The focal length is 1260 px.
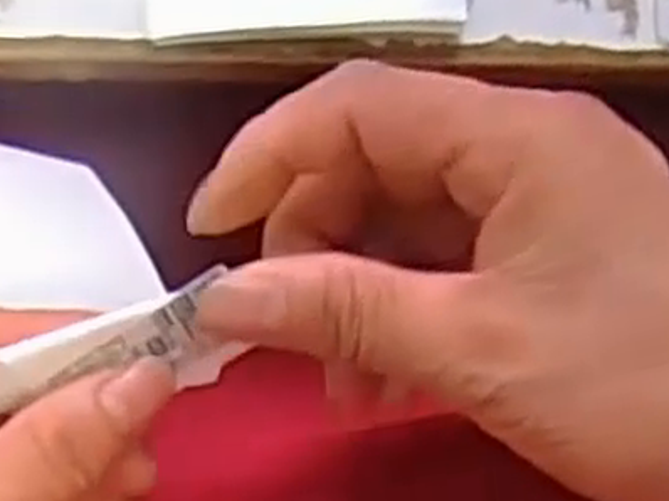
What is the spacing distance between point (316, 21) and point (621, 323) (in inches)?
4.47

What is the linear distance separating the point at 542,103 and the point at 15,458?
0.124 meters

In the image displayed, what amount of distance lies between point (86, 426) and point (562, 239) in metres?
0.101

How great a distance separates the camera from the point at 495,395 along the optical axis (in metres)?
0.245

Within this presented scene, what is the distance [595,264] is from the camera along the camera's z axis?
0.791ft

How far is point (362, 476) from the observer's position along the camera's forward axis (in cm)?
31.0

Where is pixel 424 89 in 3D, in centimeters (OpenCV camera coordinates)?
(1.8, -3.2, 25.5)

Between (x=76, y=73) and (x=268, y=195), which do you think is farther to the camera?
(x=76, y=73)

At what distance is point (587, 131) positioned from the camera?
9.74 inches

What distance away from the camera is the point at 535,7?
0.327m

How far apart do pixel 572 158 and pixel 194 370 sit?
0.304ft

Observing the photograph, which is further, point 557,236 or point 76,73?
point 76,73

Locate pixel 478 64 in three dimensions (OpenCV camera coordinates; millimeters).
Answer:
(36, -47, 323)

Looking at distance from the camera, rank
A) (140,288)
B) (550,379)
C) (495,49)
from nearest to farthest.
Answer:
1. (550,379)
2. (140,288)
3. (495,49)

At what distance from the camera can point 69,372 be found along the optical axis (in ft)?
0.845

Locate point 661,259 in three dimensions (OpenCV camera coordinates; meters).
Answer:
(0.062, 0.002, 0.242)

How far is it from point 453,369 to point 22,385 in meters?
0.087

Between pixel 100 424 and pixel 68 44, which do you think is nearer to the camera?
pixel 100 424

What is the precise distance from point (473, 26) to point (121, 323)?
0.410 ft

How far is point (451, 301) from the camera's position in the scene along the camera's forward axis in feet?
0.816

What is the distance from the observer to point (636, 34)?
0.331 m

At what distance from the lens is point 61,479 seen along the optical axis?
0.245 meters

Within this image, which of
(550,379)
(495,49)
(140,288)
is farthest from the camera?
(495,49)
